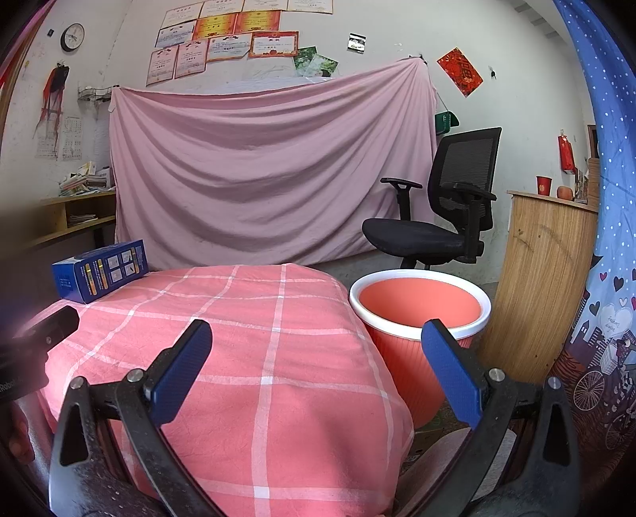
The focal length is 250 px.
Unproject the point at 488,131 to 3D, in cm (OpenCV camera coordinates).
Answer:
(72.9, -51.0, 72.8)

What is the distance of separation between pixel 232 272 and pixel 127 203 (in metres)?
0.991

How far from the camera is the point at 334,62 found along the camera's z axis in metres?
1.042

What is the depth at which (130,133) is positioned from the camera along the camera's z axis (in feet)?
2.993

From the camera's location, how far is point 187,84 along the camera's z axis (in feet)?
3.215

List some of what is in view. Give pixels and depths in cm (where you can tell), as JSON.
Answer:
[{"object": "black office chair", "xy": [424, 237], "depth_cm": 78.0}, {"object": "wooden cabinet", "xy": [545, 286]}]

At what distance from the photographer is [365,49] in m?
1.028

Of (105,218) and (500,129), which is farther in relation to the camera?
(105,218)

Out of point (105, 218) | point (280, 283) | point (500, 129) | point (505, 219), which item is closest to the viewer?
point (280, 283)

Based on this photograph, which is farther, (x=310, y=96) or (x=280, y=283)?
(x=310, y=96)

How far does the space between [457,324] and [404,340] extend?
0.678 feet

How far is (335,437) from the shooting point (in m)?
0.123

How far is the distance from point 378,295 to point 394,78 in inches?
49.48

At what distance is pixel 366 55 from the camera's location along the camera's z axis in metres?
1.039

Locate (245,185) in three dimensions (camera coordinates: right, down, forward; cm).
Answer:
(-33.3, -32.7, 111.8)

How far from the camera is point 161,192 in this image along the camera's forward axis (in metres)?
1.038

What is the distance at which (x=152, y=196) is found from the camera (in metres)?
1.043

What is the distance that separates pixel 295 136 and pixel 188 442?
122.8 cm
